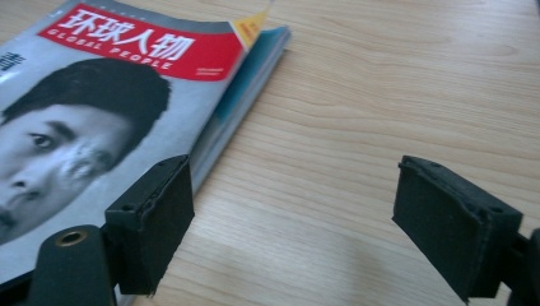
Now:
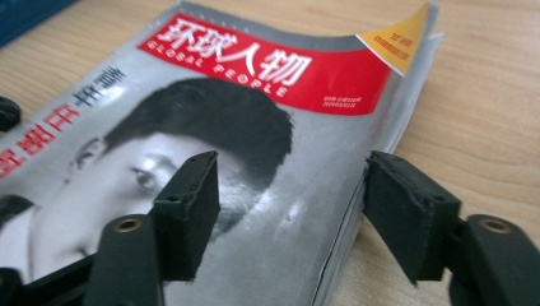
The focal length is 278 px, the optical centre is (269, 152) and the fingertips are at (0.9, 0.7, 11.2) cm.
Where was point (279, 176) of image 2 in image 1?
[155, 127]
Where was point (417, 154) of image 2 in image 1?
[267, 104]
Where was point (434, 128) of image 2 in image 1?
[283, 84]
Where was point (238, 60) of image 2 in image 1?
[133, 43]
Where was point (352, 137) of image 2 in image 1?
[211, 95]
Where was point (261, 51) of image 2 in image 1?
[154, 35]
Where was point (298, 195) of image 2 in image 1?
[168, 139]
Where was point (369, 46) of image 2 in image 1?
[236, 30]
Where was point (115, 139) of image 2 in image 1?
[14, 112]
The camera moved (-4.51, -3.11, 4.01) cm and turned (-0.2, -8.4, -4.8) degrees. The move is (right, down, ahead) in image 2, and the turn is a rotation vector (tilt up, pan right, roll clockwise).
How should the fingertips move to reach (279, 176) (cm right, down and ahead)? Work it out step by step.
In image 1: (155, 127)
Lens distortion: small
With the camera's turn undone = (155, 127) rotated by (0.2, 8.4, 4.8) degrees = (203, 120)
Disparity in x = 203 − 279 = -76 px
Pixels from centre = 203 − 269 = -66 px
Depth = (focal length × move right − pixels from centre × move ahead) / disparity = (278 × (-4.51) − (-66) × 4.01) / (-76) = (-1253.78 − (-264.66)) / (-76) = -989.12 / (-76) = 13.0 cm
Right of the camera = (x − centre x) × depth / focal length = (279 − 269) × 13.0 / 278 = 0.5 cm
Down from the camera = (y − centre y) × depth / focal length = (176 − 152) × 13.0 / 278 = 1.1 cm
Offset = (right, down, depth) − fingertips = (0.5, 1.1, 13.0) − (0.9, 0.7, 11.2) = (-0.4, 0.4, 1.8) cm
Would the fingertips close on that exact spot? no
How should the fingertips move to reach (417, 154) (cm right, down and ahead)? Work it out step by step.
In image 1: (267, 104)
Lens distortion: small
With the camera's turn undone = (267, 104) rotated by (0.2, 8.4, 4.8) degrees = (312, 104)
Disparity in x = 312 − 417 = -105 px
Pixels from centre = 312 − 269 = 43 px
Depth = (focal length × move right − pixels from centre × move ahead) / disparity = (278 × (-4.51) − 43 × 4.01) / (-105) = (-1253.78 − 172.43) / (-105) = -1426.21 / (-105) = 13.6 cm
Right of the camera = (x − centre x) × depth / focal length = (417 − 269) × 13.6 / 278 = 7.2 cm
Down from the camera = (y − centre y) × depth / focal length = (154 − 152) × 13.6 / 278 = 0.1 cm
Offset = (right, down, depth) − fingertips = (7.2, 0.1, 13.6) − (0.9, 0.7, 11.2) = (6.3, -0.6, 2.4) cm
Would the fingertips close on that exact spot? no
